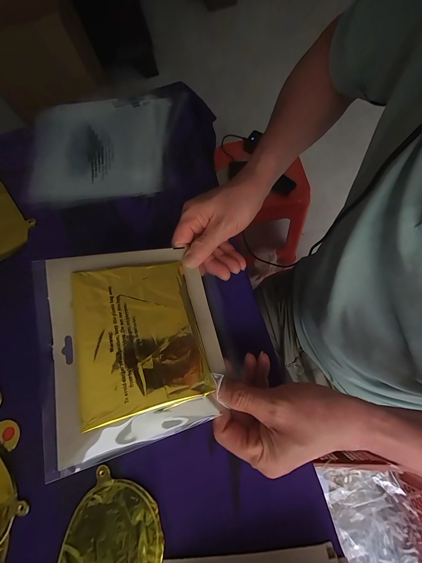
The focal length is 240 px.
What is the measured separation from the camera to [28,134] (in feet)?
1.450

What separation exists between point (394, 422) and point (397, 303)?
0.431 ft

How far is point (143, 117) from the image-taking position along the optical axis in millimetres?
423

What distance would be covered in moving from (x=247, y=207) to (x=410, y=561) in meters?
0.988

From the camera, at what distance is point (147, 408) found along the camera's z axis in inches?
8.69

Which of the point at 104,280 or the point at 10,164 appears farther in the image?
the point at 10,164

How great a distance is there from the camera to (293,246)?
3.465ft

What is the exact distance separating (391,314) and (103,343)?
0.338m

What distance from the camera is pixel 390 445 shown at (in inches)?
8.15

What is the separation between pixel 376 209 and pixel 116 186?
0.369 meters

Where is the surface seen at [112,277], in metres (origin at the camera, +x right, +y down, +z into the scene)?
(-0.106, -0.004, 0.255)

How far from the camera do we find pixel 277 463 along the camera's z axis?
0.208 metres

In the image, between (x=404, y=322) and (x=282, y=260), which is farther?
(x=282, y=260)

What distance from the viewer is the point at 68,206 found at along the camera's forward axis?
0.386 metres

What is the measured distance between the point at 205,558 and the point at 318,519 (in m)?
0.126

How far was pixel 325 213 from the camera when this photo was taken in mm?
1455

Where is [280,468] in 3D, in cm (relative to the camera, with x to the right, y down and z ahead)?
(6.1, 16.4, 20.9)

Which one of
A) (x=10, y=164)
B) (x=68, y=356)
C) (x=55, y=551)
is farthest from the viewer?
(x=10, y=164)

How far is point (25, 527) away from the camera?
0.267m

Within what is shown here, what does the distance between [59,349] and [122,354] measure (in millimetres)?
62

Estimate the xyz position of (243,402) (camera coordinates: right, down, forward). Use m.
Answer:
(0.032, 0.116, 0.230)

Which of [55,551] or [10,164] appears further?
[10,164]

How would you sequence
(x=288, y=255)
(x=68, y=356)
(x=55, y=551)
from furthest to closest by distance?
(x=288, y=255) → (x=55, y=551) → (x=68, y=356)
